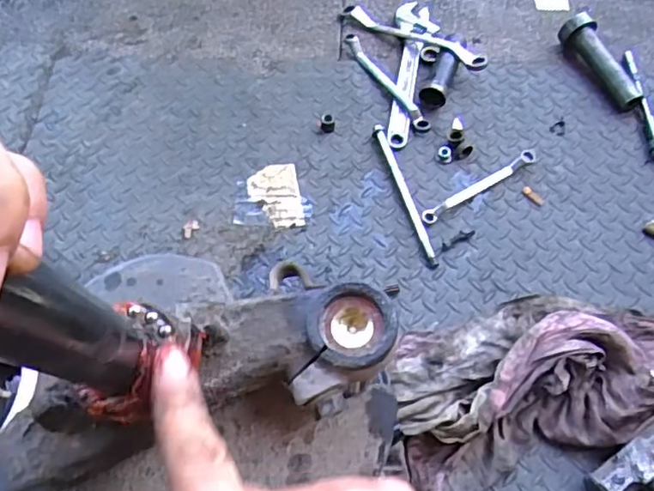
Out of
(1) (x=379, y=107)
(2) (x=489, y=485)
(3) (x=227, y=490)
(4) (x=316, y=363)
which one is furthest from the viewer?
(1) (x=379, y=107)

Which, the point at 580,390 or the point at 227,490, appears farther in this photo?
the point at 580,390

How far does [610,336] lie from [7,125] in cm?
83.6

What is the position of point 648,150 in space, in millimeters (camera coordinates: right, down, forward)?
(442, -130, 850)

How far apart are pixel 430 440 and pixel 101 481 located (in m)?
0.44

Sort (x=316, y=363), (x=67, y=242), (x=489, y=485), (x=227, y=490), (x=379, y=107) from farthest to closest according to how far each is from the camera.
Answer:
(x=379, y=107) → (x=67, y=242) → (x=489, y=485) → (x=316, y=363) → (x=227, y=490)

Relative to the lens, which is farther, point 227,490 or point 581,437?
point 581,437

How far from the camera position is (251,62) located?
0.93 m

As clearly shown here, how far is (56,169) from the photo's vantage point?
0.84 meters

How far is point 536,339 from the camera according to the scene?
685mm

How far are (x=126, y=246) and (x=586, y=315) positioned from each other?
0.57 meters

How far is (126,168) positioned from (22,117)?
0.18 m

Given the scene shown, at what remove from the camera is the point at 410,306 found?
2.488 feet

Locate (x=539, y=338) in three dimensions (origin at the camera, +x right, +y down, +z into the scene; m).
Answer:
(0.235, 0.103, 0.684)

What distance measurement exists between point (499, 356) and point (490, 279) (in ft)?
0.38

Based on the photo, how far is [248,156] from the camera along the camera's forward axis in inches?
33.78

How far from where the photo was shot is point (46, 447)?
264mm

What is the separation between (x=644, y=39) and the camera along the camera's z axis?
0.95 meters

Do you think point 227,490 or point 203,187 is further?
point 203,187

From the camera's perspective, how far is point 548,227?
2.641 feet

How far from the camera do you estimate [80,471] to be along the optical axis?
0.877 ft

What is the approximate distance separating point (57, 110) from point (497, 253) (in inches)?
25.40

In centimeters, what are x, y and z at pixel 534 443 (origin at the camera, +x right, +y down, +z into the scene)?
(22.5, 21.5, 67.1)
